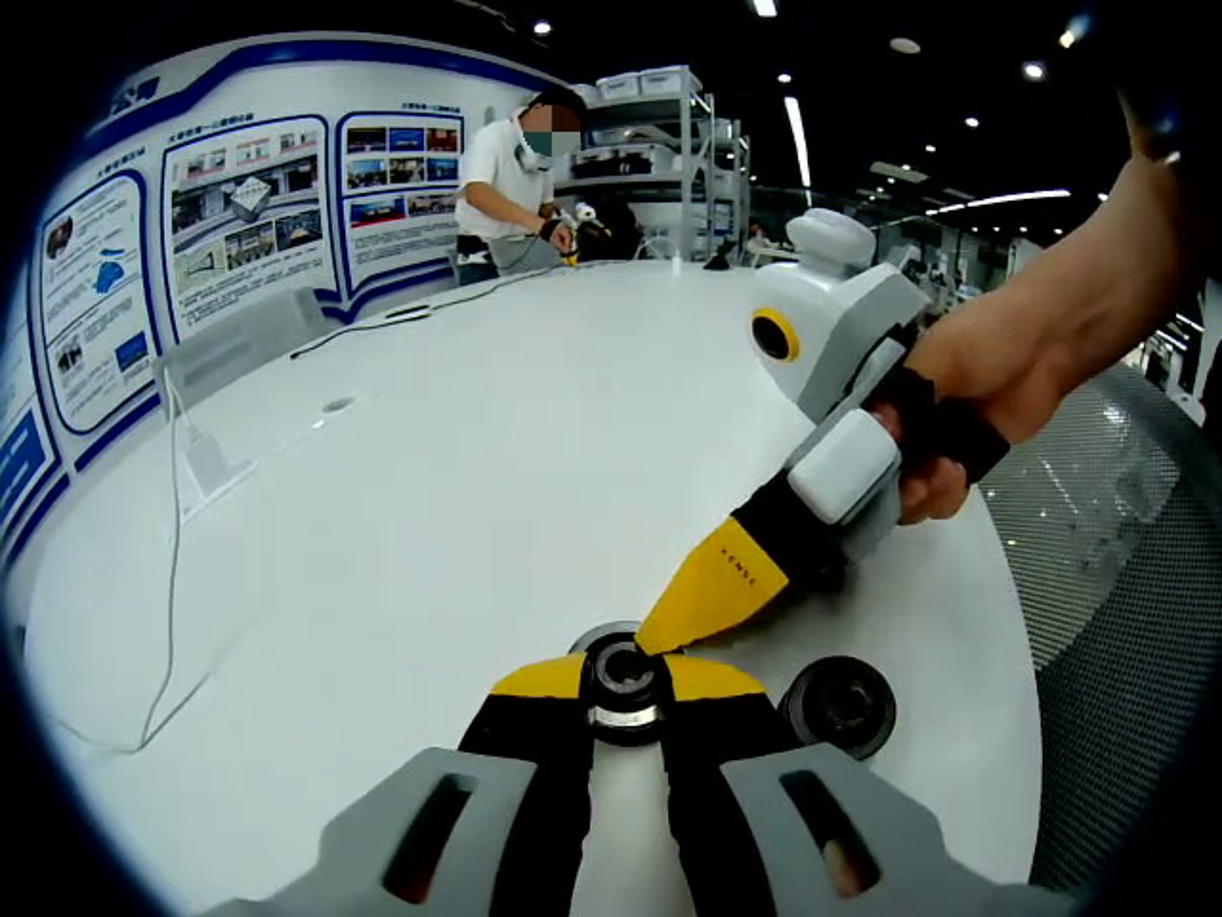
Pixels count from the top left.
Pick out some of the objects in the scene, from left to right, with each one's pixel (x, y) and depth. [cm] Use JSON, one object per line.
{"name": "white storage bin", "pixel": [638, 132], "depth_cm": 287.6}
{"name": "white storage bin", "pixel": [652, 216], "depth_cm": 222.2}
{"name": "white storage bin", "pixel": [659, 157], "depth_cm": 189.5}
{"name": "white storage bin", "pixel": [724, 186], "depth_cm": 278.8}

